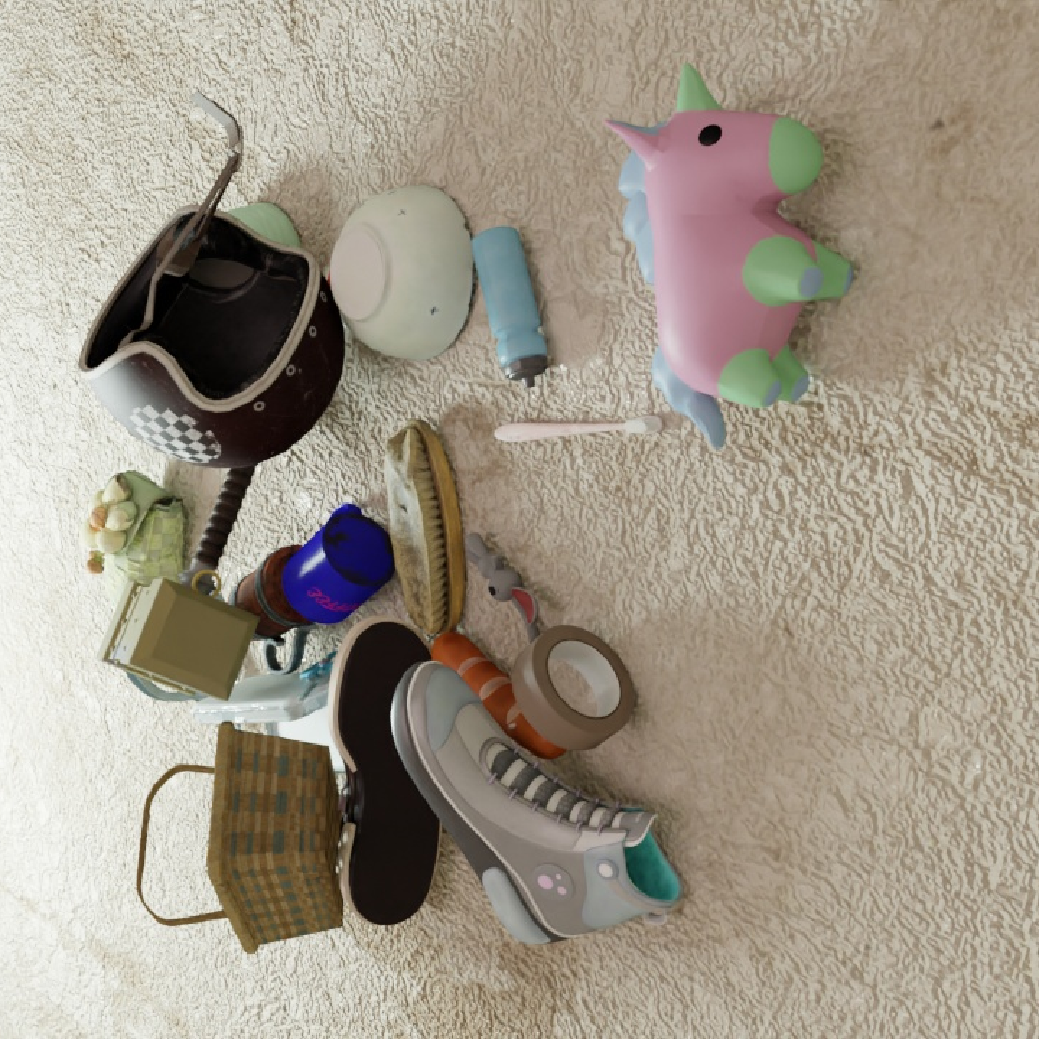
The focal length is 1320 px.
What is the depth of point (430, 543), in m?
1.156
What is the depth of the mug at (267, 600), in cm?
134.9
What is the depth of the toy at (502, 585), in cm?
111.4
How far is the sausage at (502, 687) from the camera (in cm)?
112.6
